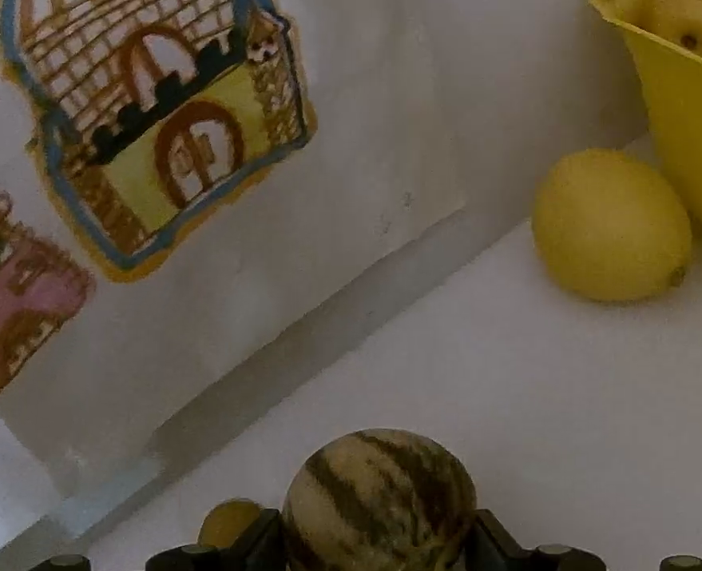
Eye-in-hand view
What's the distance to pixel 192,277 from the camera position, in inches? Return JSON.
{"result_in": 7.1}
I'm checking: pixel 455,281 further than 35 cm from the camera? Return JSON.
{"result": false}
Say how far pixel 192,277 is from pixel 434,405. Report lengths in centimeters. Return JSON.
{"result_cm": 9.1}
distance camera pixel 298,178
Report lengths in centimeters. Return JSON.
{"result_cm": 19.0}
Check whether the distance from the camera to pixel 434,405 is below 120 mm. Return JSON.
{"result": false}
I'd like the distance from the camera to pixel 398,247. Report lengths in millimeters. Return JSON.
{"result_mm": 225}
